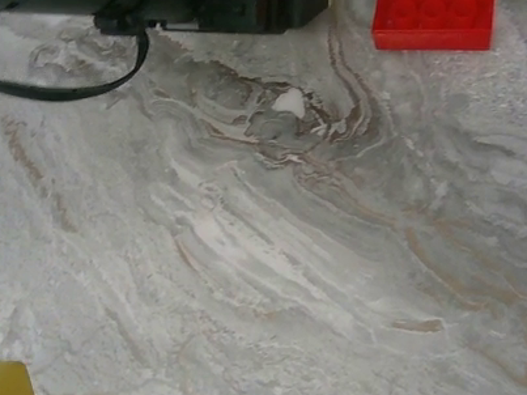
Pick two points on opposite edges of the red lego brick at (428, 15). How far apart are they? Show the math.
True size ≈ 6.2 cm
Edge pixels: (375, 15), (493, 15)
Size in the image = 493 − 375 = 118 px
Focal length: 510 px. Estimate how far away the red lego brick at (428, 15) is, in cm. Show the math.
Depth = focal length × true size ÷ size in the image = 510 × 6.2 ÷ 118 = 26.8 cm
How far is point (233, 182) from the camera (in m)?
0.31
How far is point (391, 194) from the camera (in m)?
0.28
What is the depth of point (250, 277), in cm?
28.7
